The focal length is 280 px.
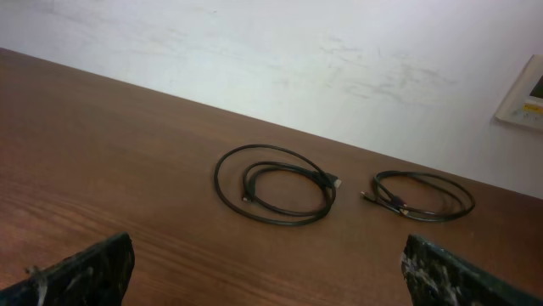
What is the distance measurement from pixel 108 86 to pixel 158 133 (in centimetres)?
25.1

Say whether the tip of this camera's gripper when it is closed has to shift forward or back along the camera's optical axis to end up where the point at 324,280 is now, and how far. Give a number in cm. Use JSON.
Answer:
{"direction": "forward", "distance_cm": 20.5}

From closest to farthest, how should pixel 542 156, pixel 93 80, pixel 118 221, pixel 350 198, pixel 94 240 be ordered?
pixel 94 240 < pixel 118 221 < pixel 350 198 < pixel 542 156 < pixel 93 80

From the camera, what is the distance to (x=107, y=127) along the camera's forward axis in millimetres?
482

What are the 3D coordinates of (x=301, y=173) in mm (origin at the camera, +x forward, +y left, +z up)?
(476, -56, -38)

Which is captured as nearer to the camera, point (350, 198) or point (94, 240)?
point (94, 240)

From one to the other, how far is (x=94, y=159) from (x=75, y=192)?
2.97 inches

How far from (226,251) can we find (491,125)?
0.568m

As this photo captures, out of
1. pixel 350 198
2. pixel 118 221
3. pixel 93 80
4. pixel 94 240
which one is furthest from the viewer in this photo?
pixel 93 80

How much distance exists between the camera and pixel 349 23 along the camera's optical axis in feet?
1.700

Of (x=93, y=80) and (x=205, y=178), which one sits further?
(x=93, y=80)

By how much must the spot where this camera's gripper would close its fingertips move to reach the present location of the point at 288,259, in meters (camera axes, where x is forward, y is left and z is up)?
(0.219, -0.022, -0.088)

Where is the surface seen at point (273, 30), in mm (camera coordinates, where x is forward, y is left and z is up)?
(551, -9, 244)

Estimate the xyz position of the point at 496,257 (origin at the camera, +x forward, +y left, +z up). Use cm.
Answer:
(39.0, -32.5, -15.2)

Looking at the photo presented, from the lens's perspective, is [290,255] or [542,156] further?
[542,156]

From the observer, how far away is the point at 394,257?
350mm

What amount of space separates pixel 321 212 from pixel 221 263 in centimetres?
16.3

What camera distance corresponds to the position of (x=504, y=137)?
1.799ft

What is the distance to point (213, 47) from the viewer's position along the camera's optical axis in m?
0.590

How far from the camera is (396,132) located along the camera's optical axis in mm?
589

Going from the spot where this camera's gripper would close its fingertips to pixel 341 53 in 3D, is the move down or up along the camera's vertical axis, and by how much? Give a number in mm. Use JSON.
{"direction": "up", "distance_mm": 230}

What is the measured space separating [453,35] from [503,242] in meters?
0.359

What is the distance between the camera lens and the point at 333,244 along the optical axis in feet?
1.145

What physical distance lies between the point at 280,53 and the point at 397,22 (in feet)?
0.738

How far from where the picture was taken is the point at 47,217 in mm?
297

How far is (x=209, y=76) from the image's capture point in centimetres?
62.0

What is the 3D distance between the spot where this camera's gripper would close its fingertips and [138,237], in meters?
0.254
